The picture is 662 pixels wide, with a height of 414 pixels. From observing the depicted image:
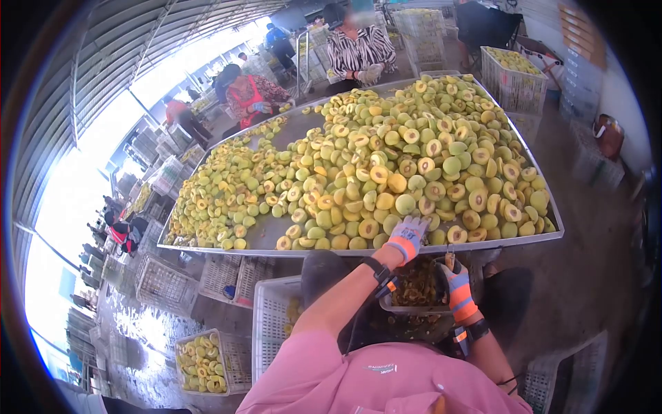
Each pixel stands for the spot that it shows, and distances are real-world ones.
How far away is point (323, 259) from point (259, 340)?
0.58 meters

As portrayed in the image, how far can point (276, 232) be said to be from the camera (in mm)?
825

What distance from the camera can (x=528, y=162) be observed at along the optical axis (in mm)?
552

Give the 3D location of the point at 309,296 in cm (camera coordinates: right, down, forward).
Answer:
(-7.0, 20.2, 52.5)

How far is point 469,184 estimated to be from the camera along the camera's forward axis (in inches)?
21.45

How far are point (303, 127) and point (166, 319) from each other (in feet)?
7.45

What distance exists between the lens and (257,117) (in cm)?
176.2

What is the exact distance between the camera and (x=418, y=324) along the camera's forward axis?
83.0cm

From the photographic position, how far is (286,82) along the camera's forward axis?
3.92 meters

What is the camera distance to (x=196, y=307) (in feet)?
4.58

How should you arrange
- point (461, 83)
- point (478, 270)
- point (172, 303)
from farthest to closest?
point (172, 303) > point (461, 83) > point (478, 270)

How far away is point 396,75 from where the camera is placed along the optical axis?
1.56 meters

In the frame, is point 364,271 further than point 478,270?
No

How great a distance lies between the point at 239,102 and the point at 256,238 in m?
1.51

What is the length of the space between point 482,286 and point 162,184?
3681 millimetres

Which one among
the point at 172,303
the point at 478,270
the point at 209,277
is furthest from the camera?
the point at 172,303

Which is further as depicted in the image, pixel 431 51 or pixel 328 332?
pixel 431 51

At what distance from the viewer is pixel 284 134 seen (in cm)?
135.2

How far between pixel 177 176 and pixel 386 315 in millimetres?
3353

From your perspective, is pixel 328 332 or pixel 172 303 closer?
pixel 328 332

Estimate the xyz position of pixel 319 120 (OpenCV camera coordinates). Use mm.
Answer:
(-113, -666, 1319)

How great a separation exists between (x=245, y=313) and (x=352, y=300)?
1130 mm

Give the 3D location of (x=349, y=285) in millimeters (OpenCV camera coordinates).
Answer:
(28, 135, 415)
